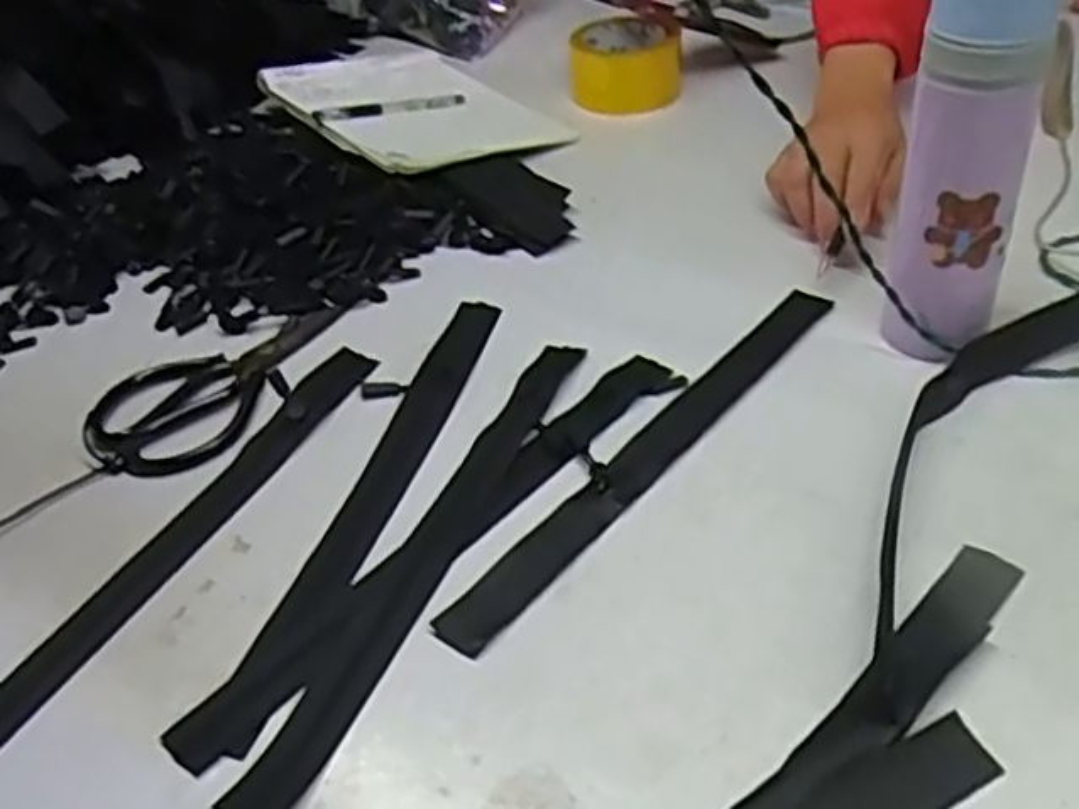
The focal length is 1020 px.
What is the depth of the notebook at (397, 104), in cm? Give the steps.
Edge pixels: (258, 73), (575, 138)
Physical size ≈ 30.7 cm
Size in the image = √((575 - 258)² + (138 - 73)²) = 324 px
Depth = focal length · physical size / size in the image = 1020 · 30.7 / 324 = 96.6 cm
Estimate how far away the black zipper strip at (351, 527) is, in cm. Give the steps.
Edge pixels: (498, 312), (183, 769)
Physical size ≈ 31.6 cm
Size in the image = √((498 - 183)² + (769 - 312)²) = 555 px
Depth = focal length · physical size / size in the image = 1020 · 31.6 / 555 = 58.1 cm
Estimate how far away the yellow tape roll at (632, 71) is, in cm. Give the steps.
Edge pixels: (569, 65), (681, 65)
Physical size ≈ 10.5 cm
Size in the image = 681 - 569 = 112 px
Depth = focal length · physical size / size in the image = 1020 · 10.5 / 112 = 95.6 cm
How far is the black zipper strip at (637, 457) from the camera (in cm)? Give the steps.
Edge pixels: (447, 645), (812, 295)
Physical size ≈ 29.3 cm
Size in the image = √((812 - 447)² + (645 - 295)²) = 506 px
Depth = focal length · physical size / size in the image = 1020 · 29.3 / 506 = 59.1 cm
